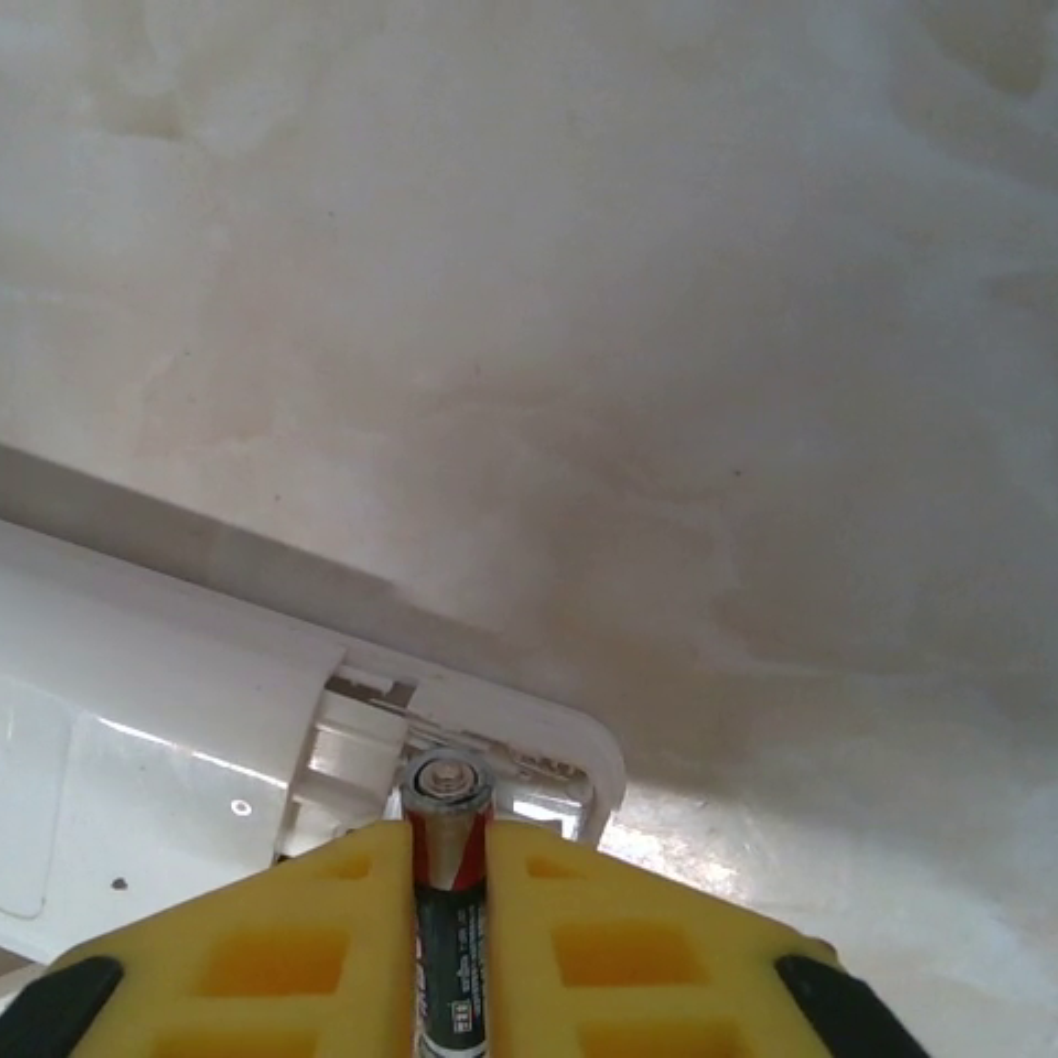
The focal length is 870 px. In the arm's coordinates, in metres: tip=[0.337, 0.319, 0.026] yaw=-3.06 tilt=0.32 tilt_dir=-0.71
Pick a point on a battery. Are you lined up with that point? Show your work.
Battery: at (448, 937)
Spot straight below the gripper: (480, 791)
Offset right in the image ≈ 0.000 m
Offset up in the image ≈ -0.007 m
Image right, in the arm's axes = (cos(yaw), sin(yaw)) = (cos(-3.06), sin(-3.06)) = (-0.997, -0.082)
Image up, in the arm's axes = (-sin(yaw), cos(yaw)) = (0.082, -0.997)
Move = offset right × image right + offset up × image up = 0.000 × (-0.997, -0.082) + (-0.007) × (0.082, -0.997) = (-0.001, 0.007) m
New position = tip + move = (0.337, 0.319) + (-0.001, 0.007) = (0.336, 0.326) m
Distance to move = √((-0.001)² + 0.007²) = 0.007 m
Lined up (within 0.02 m)? 0.007 < 0.02, so yes
